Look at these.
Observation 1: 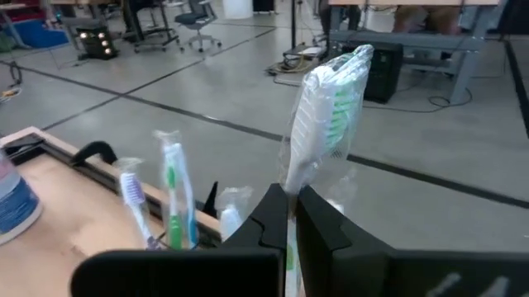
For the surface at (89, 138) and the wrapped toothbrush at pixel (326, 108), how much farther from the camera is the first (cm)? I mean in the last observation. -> The distance from the camera to the surface at (89, 138) exceeds that to the wrapped toothbrush at pixel (326, 108) by 221 cm.
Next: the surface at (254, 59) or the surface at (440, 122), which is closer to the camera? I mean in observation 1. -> The surface at (254, 59) and the surface at (440, 122) differ in depth, and the closer of them is the surface at (440, 122).
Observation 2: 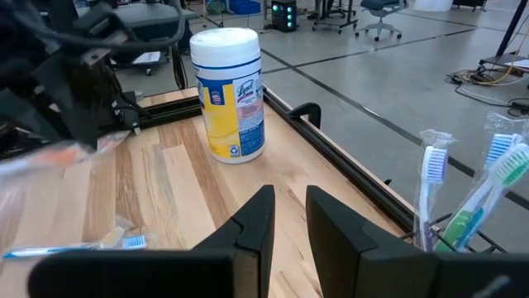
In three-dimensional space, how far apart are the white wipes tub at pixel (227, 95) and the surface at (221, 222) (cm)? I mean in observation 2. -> As the crow flies, the white wipes tub at pixel (227, 95) to the surface at (221, 222) is 19 cm.
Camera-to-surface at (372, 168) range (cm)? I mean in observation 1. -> The camera is separated from the surface at (372, 168) by 176 cm.
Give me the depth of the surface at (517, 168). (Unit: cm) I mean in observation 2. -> The depth of the surface at (517, 168) is 19 cm.
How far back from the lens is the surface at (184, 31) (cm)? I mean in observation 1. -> From the lens, the surface at (184, 31) is about 495 cm away.
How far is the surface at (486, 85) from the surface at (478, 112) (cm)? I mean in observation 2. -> The surface at (486, 85) and the surface at (478, 112) sit about 64 cm from each other.
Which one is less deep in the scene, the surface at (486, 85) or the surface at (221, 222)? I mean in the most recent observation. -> Of the two, the surface at (486, 85) and the surface at (221, 222), the one nearest the camera is the surface at (221, 222).
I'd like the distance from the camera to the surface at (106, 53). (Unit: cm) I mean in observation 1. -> The range from the camera to the surface at (106, 53) is 417 cm.
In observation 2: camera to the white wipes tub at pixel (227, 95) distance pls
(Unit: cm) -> Along the camera's viewing axis, the white wipes tub at pixel (227, 95) is 41 cm out.
